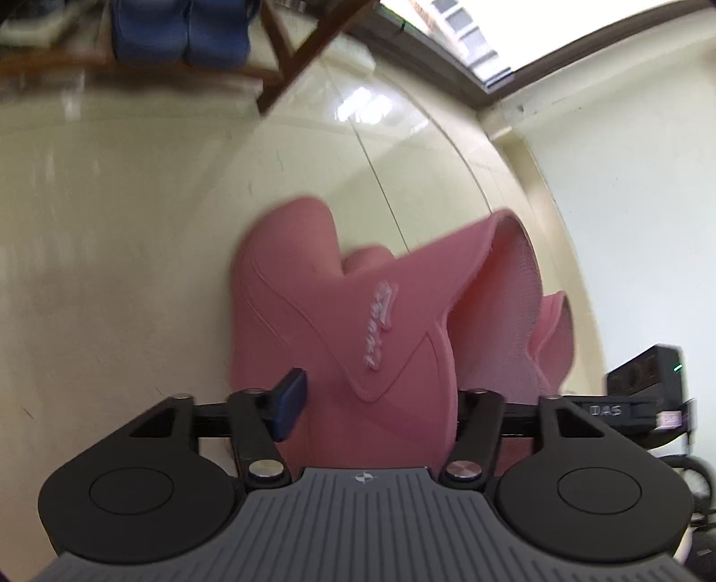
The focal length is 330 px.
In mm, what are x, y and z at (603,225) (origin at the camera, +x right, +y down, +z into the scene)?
(948, -280, 1064)

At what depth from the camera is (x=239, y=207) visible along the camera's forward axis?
11.20 inches

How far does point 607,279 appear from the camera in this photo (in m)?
1.091

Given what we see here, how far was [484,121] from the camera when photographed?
111.8 centimetres

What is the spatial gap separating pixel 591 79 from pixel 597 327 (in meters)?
0.995

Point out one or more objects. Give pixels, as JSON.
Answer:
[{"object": "pink boot", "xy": [340, 322]}]

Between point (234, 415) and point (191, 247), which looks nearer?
point (234, 415)

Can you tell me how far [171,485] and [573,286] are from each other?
1.434 m

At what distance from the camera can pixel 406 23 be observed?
0.566 m

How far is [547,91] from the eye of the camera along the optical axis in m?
0.943

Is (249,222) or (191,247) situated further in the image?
(249,222)

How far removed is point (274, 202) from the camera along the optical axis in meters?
0.315

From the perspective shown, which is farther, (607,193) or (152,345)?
(607,193)

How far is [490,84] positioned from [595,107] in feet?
1.595

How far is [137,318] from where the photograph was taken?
0.193 metres

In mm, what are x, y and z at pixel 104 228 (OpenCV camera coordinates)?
(-192, -50, 188)

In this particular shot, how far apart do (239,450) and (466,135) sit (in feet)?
3.389

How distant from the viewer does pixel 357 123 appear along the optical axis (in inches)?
18.82
